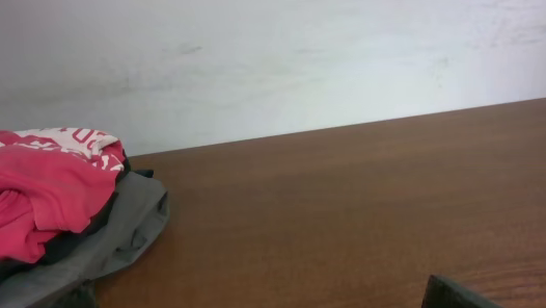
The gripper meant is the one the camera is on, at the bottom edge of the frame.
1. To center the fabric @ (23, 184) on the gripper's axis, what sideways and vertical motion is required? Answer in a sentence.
You'd move 8.1 inches to the left and 2.4 inches down.
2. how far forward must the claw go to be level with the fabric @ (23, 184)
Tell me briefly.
7.3 inches from the fingertips.
